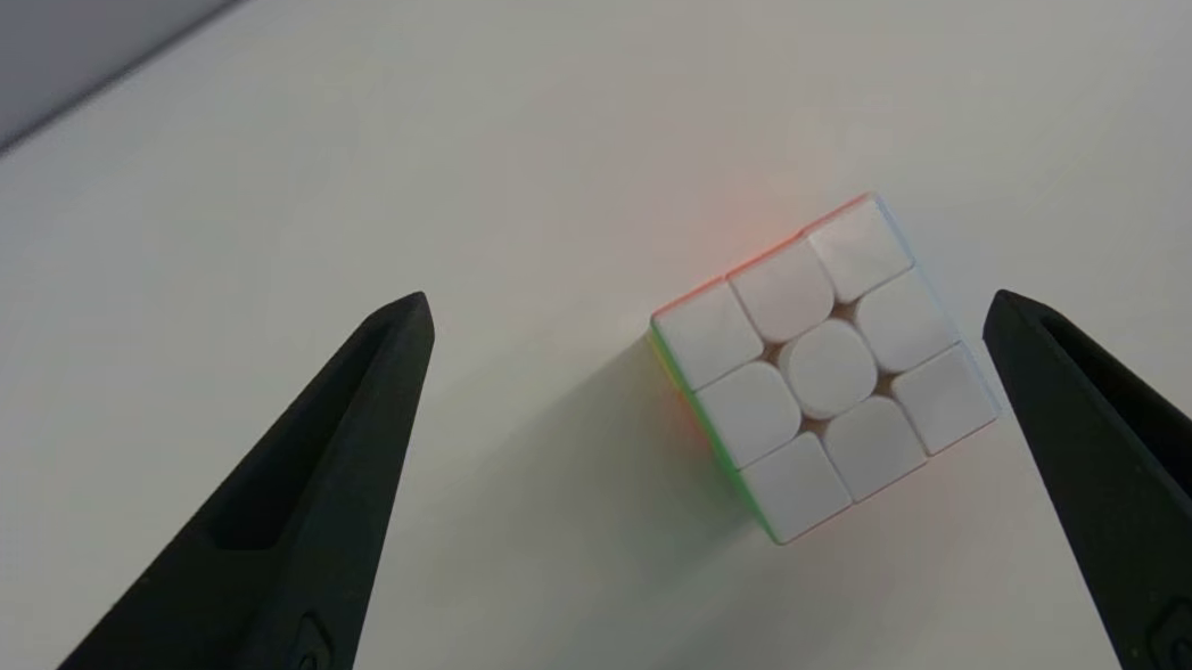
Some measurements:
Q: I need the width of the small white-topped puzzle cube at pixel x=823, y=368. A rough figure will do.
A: 2 inches.
